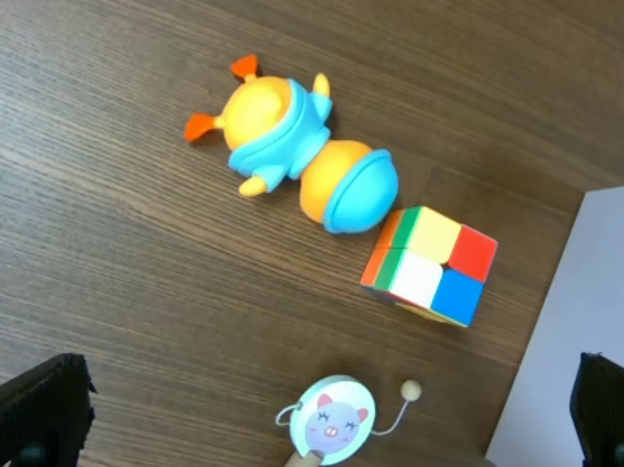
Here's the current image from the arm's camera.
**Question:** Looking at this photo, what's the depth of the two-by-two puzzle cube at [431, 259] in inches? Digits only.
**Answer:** 10

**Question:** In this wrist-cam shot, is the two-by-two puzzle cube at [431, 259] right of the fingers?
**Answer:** yes

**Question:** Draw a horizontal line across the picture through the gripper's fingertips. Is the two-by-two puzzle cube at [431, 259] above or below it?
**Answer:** above

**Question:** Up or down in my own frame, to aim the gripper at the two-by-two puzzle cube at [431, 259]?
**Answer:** down

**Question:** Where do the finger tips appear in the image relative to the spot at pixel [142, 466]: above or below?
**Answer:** above

